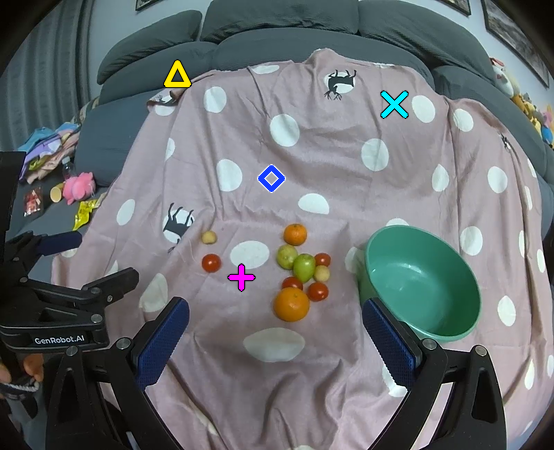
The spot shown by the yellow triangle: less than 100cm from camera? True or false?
True.
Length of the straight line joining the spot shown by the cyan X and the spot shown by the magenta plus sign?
46.3cm.
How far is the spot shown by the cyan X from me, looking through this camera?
33.7cm.
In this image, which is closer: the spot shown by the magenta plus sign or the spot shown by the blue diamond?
The spot shown by the magenta plus sign.
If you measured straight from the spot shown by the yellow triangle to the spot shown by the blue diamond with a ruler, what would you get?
54.3cm.
